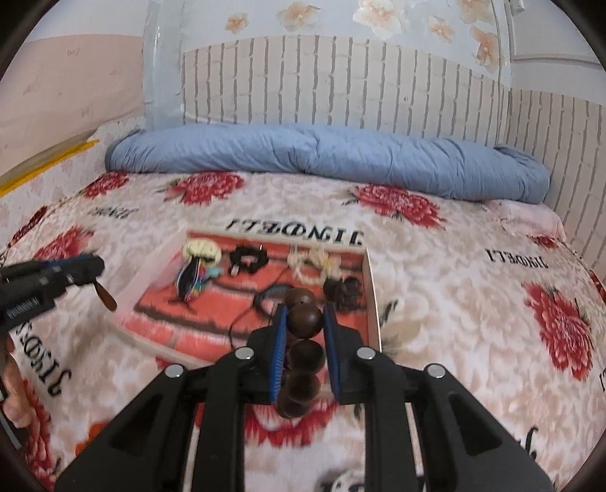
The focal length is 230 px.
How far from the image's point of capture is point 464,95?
0.788 metres

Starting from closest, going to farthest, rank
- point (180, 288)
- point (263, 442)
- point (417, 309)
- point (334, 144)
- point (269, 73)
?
point (263, 442), point (180, 288), point (417, 309), point (334, 144), point (269, 73)

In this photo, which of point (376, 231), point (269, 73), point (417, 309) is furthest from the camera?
point (269, 73)

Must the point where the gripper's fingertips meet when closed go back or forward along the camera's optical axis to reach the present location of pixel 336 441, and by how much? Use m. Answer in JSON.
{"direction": "forward", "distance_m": 0.034}

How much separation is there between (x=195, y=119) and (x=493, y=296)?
1.450m

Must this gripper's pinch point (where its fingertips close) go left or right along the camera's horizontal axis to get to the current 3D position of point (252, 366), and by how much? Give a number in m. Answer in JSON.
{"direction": "left", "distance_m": 0.020}

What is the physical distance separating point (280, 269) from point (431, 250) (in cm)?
29.0

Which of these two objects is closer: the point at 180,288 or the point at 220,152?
the point at 180,288

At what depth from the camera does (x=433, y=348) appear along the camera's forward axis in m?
0.244

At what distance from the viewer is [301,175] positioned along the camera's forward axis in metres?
0.748

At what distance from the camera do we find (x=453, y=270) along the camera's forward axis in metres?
0.368

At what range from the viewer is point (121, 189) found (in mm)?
669

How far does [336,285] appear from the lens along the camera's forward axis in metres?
0.295

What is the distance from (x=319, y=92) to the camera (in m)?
0.937

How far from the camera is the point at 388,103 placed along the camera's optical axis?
918mm

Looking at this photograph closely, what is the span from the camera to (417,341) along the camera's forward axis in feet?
0.844

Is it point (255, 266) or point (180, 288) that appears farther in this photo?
point (255, 266)

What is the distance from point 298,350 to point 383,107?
45.92 inches

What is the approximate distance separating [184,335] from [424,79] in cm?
131.0

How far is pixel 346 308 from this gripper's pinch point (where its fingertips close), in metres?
0.178

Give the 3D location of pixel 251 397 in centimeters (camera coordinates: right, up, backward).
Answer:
(-1.8, -5.1, -6.6)

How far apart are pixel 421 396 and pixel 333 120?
45.99 inches

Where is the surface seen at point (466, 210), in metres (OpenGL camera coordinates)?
(0.534, 0.125, -0.628)

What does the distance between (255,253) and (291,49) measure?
1.058 m

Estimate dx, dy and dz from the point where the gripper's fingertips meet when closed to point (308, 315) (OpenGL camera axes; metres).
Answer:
(0.001, 0.004, 0.018)

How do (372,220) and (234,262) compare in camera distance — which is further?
(372,220)

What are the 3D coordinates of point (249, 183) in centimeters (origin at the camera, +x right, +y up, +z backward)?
(-16.6, 19.8, -67.9)
